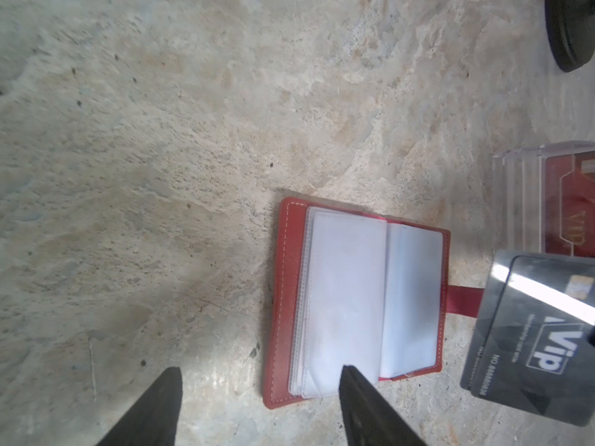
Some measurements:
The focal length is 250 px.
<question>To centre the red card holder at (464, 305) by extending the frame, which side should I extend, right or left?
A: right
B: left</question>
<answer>A</answer>
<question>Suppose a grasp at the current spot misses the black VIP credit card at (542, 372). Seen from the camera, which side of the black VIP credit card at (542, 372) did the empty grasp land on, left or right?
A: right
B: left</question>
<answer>B</answer>
